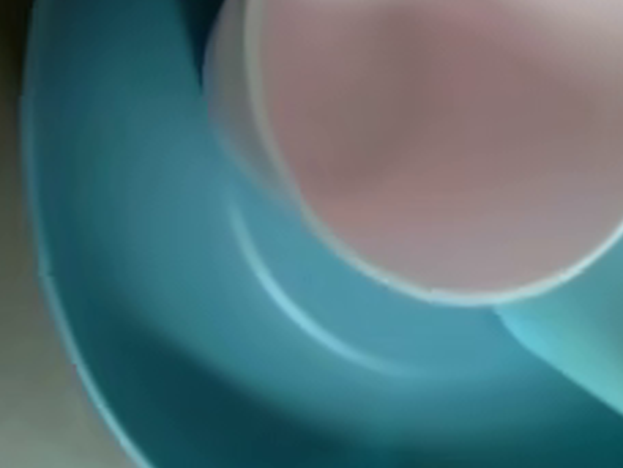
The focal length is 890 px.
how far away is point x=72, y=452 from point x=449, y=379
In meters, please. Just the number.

0.092

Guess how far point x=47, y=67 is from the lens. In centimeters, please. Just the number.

15.3

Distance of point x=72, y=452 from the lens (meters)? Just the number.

0.207

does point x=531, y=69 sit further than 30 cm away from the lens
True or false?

False.

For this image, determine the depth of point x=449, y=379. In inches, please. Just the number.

9.2

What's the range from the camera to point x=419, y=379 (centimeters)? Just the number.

23.1

